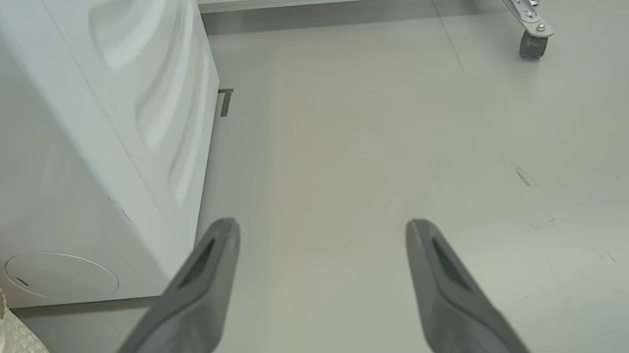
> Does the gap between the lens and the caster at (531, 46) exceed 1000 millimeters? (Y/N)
N.
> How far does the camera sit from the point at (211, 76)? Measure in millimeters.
696
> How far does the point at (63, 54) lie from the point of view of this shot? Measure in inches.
11.2
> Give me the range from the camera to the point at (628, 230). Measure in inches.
20.5
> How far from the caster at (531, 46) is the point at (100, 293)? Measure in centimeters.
77.2
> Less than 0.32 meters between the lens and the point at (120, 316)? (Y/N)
N.
